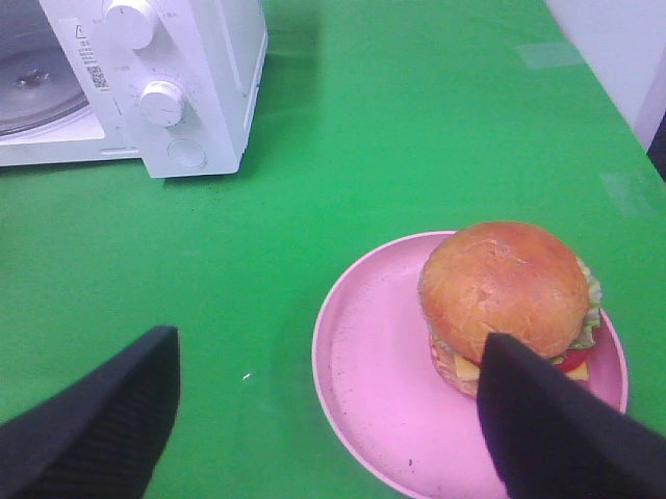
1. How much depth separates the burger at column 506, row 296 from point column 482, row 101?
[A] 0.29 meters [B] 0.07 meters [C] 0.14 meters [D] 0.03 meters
A
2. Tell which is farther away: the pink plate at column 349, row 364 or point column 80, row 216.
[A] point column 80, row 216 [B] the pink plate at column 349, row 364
A
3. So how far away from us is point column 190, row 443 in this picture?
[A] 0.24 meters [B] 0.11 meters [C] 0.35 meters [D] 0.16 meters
C
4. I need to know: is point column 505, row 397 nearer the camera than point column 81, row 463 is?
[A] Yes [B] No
B
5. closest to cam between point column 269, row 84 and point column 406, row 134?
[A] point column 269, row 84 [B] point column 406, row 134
B
